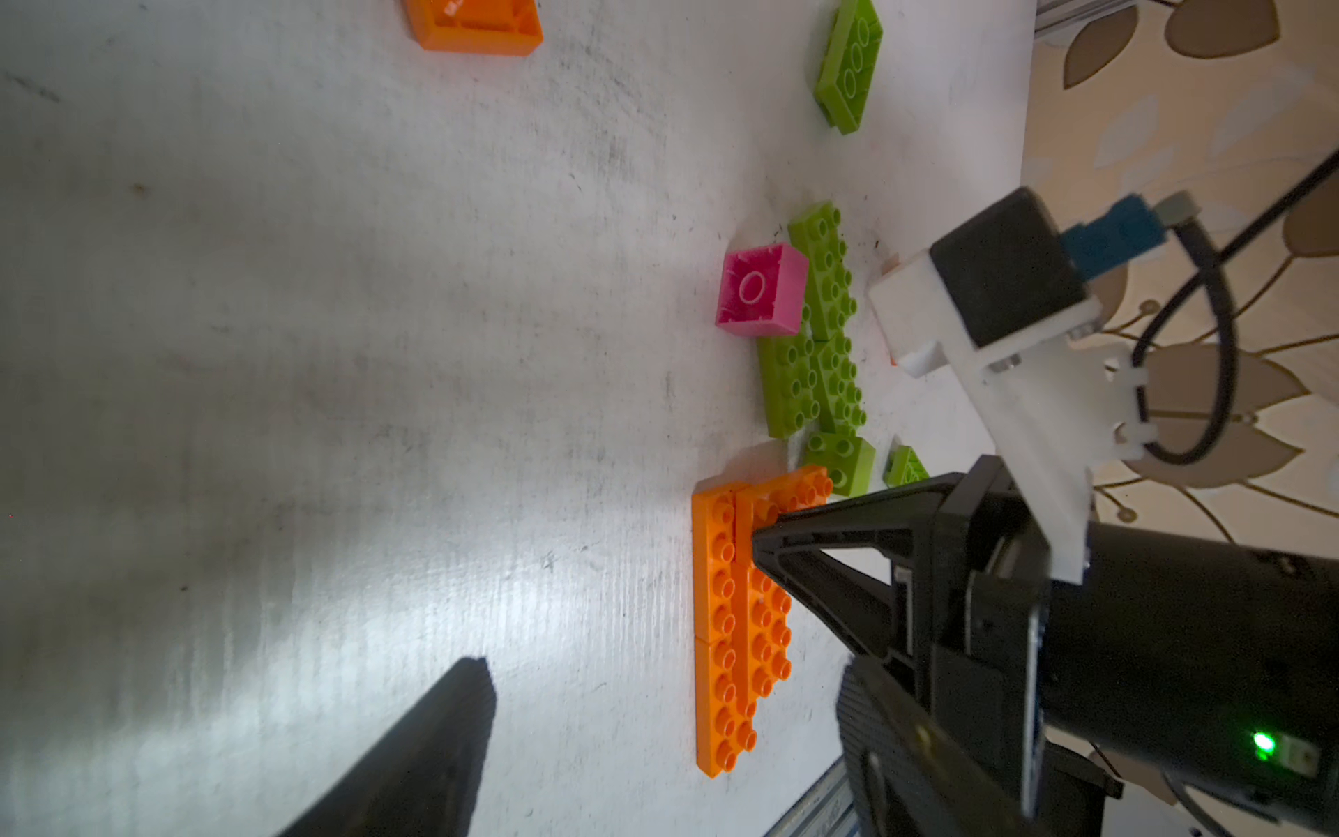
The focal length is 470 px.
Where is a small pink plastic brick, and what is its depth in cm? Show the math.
Position in the image: (764, 274)
Edge pixels: (721, 284), (803, 294)
Apparent size = √((803 − 721)² + (294 − 284)²) = 83 px
Physical size ≈ 3.6 cm
Depth = focal length × physical size / apparent size = 470 × 3.6 / 83 = 20.4 cm
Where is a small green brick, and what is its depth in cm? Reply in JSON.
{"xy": [844, 455], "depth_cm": 24.9}
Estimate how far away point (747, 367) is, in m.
0.23
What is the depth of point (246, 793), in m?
0.11
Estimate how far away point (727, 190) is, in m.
0.21
